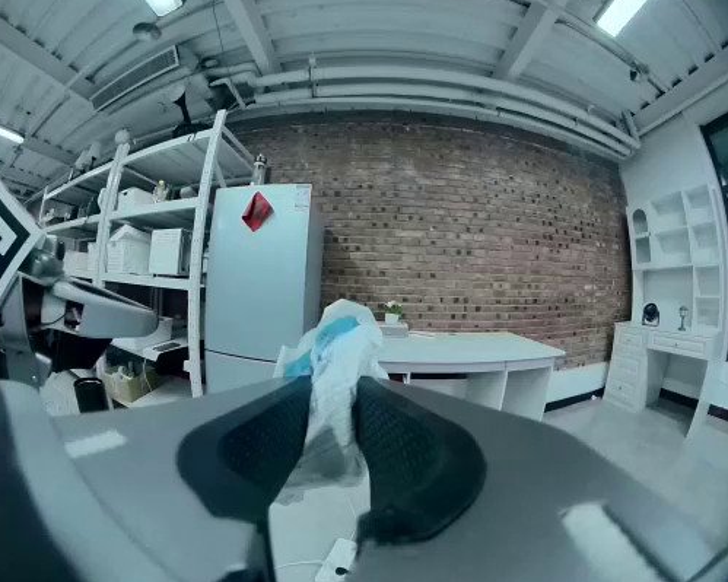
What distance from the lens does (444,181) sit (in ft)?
5.02

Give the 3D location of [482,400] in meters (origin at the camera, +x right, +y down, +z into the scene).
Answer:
(0.699, 0.647, 1.189)

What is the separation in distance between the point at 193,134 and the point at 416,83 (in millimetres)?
1566

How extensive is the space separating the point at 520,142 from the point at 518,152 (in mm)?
126

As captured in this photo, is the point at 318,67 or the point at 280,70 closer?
the point at 318,67

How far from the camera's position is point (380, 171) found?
151.8 centimetres

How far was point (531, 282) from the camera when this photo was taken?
1562mm

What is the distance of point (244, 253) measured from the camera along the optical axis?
0.92 m

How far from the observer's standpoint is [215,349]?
92.9 centimetres

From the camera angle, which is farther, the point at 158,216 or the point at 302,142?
the point at 302,142

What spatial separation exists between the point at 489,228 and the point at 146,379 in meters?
2.54

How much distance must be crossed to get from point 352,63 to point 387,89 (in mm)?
320

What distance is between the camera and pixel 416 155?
1519mm

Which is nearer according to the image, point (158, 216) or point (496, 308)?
point (158, 216)

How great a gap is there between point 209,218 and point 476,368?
1.54 m

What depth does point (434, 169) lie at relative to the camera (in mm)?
1525

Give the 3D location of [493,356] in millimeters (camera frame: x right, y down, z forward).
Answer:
(635, 326, 1009)

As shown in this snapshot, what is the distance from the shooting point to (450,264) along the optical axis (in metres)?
1.55

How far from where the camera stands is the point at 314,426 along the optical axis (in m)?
0.10

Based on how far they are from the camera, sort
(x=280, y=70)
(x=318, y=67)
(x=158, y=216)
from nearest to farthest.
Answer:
(x=158, y=216) → (x=318, y=67) → (x=280, y=70)

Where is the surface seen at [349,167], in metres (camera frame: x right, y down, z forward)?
(-0.095, -0.936, 1.514)

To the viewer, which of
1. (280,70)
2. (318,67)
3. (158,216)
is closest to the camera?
(158,216)

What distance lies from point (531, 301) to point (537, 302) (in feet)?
0.21
